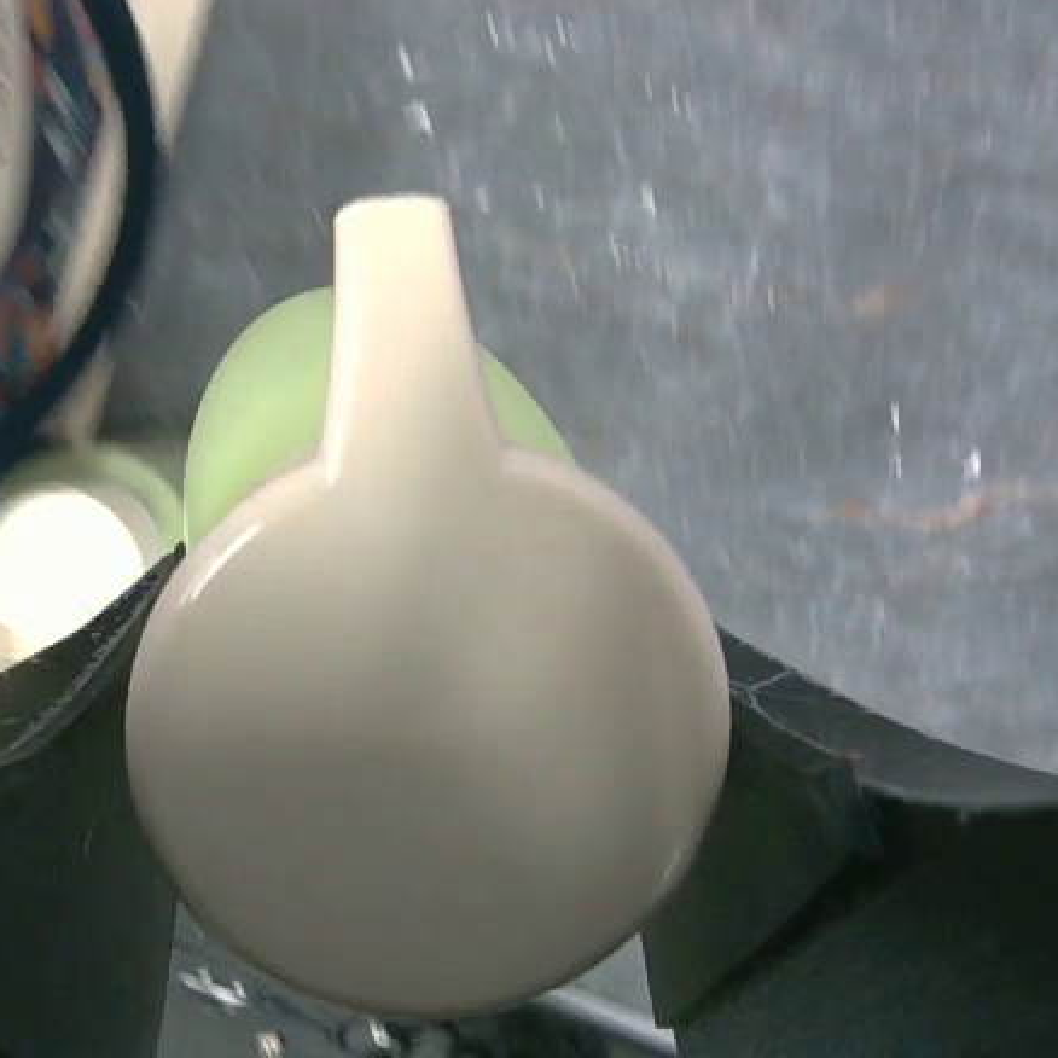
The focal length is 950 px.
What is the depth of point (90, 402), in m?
0.43
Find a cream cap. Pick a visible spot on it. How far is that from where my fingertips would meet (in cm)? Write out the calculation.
Where the fingertips would meet: pixel (408, 588), depth: about 14.9 cm
Cream cap: pixel (426, 733), depth: about 8.4 cm
Forward = object depth - fingertip depth = 8.4 - 14.9 = -6.5 cm
Right of the fingertips: about 0.2 cm
Down from the fingertips: about 0.6 cm
Straight-line distance = sqrt(forward^2 + right^2 + down^2) = sqrt((-6.5)^2 + 0.2^2 + 0.6^2) = 6.5 cm
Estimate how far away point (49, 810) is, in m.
0.08
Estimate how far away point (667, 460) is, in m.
0.45
